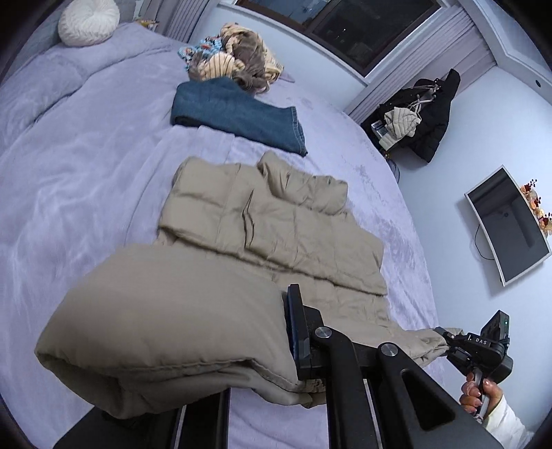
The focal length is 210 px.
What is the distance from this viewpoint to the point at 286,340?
7.7 cm

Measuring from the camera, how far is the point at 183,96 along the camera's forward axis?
0.47 metres

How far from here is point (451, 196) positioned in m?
1.30

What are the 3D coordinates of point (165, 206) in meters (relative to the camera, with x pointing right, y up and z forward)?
(-0.172, 0.045, 0.296)

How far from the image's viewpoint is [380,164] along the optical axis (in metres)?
1.08

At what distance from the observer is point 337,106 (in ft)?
5.67

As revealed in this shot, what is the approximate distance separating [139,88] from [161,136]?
0.768ft

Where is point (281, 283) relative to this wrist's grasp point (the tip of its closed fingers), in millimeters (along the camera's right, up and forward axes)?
(9, -46, 225)

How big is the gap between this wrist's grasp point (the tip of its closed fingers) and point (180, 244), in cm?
21.9

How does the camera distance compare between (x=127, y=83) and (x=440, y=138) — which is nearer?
(x=127, y=83)

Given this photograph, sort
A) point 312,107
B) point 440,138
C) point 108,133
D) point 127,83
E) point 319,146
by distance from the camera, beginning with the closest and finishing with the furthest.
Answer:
point 108,133 < point 127,83 < point 319,146 < point 312,107 < point 440,138

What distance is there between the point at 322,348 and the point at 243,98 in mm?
719

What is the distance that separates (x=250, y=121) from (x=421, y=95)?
5.888 feet

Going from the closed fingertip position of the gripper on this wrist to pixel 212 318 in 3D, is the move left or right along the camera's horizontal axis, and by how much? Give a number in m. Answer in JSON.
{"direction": "left", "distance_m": 0.022}

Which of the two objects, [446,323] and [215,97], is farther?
[446,323]

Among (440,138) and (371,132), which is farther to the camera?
(371,132)

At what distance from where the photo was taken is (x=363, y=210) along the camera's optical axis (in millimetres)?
695

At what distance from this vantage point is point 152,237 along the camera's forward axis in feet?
0.96

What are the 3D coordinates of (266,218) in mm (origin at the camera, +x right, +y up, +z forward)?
(-20, 32, 405)

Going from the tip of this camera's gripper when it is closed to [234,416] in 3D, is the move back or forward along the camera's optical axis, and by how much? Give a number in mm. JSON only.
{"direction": "forward", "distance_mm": 94}

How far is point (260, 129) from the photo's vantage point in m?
0.59

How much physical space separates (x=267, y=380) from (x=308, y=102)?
1282 mm

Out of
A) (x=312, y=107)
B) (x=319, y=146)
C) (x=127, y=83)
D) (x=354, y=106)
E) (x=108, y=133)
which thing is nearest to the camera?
(x=108, y=133)

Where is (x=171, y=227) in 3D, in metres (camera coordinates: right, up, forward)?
(-0.156, 0.012, 0.289)

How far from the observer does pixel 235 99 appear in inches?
22.37

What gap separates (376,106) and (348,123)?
0.68 meters

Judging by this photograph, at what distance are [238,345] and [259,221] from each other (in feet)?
1.10
